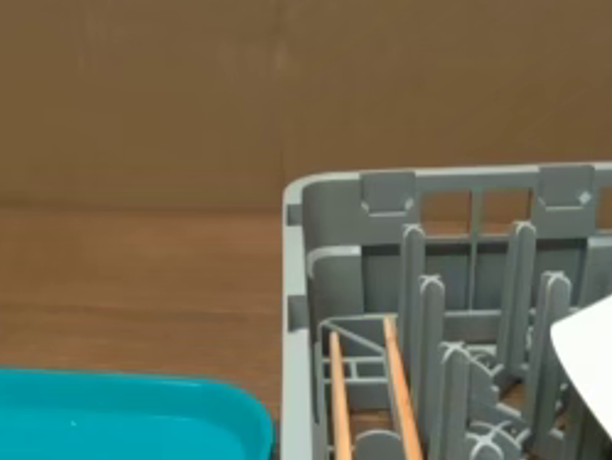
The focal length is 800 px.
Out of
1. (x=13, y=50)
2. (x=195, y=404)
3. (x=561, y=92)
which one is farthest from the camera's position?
(x=13, y=50)

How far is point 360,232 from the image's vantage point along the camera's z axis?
1.403 feet

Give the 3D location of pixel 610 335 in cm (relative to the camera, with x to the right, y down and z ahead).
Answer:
(10.1, 3.6, 26.8)

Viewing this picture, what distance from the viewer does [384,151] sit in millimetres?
600

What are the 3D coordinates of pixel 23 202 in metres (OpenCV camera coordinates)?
(-0.244, -0.023, 0.680)

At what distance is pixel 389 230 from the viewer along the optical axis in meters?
0.427

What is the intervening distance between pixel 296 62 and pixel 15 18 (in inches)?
8.68

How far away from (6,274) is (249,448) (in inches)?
10.81

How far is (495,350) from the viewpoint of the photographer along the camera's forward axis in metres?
0.426

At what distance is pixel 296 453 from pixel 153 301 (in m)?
0.312

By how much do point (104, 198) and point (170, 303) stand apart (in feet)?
0.605

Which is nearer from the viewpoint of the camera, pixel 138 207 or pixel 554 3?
pixel 554 3

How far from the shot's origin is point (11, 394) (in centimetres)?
41.2

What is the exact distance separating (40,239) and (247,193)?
0.542 feet

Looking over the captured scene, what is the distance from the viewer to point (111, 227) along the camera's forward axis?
629 mm

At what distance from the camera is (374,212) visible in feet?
1.395

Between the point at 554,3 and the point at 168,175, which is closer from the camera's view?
the point at 554,3

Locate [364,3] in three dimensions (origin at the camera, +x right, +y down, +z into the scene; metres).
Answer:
(0.040, -0.154, 0.558)

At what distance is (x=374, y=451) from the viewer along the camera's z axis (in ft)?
1.096

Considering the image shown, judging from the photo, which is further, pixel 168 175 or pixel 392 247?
pixel 168 175

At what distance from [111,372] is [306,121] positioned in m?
0.252

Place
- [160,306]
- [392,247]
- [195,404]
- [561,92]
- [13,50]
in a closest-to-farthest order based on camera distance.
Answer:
[195,404], [392,247], [160,306], [561,92], [13,50]

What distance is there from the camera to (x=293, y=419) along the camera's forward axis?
234mm
